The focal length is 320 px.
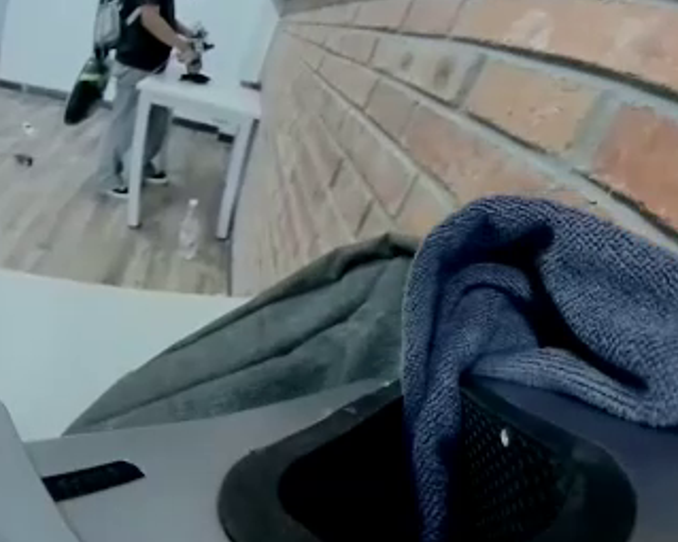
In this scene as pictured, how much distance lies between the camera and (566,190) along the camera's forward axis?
137mm

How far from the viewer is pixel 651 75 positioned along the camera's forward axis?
3.42 inches

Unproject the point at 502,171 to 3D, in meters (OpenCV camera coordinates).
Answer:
(0.102, -0.063, 0.179)

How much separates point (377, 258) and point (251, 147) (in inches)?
65.38

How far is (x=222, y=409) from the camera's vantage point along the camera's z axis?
0.161 metres

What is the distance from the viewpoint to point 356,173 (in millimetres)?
389

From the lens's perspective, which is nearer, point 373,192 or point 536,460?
point 536,460

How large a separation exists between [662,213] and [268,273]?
761mm

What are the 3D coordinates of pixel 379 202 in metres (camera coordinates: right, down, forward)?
(0.040, -0.070, 0.326)

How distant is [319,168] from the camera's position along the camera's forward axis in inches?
20.55

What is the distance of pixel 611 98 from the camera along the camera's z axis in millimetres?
109

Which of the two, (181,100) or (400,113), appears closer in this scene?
(400,113)

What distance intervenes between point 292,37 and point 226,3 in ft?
6.420

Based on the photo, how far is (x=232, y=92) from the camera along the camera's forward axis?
173.9cm

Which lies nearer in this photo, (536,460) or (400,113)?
(536,460)

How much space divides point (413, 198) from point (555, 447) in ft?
0.785

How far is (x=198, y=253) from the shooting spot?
178.9 centimetres

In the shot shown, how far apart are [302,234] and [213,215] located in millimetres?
1729

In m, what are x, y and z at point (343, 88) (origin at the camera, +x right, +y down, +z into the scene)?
(-0.005, -0.295, 0.480)

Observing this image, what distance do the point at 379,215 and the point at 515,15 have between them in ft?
0.724

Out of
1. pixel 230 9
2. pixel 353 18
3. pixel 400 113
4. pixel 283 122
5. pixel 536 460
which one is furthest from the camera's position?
pixel 230 9

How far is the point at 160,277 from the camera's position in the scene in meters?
1.580

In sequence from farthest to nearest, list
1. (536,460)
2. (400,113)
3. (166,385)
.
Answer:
(400,113) > (166,385) > (536,460)
